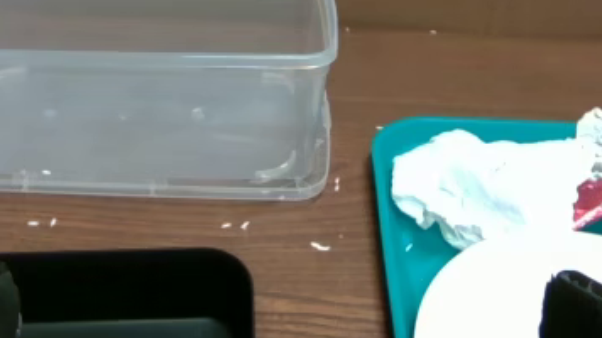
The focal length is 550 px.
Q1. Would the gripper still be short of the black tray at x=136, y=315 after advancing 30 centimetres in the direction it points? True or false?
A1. false

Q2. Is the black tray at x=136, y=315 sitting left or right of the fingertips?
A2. left

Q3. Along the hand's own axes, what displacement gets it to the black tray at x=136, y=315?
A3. left 7.5 centimetres, down 15.3 centimetres and forward 13.4 centimetres

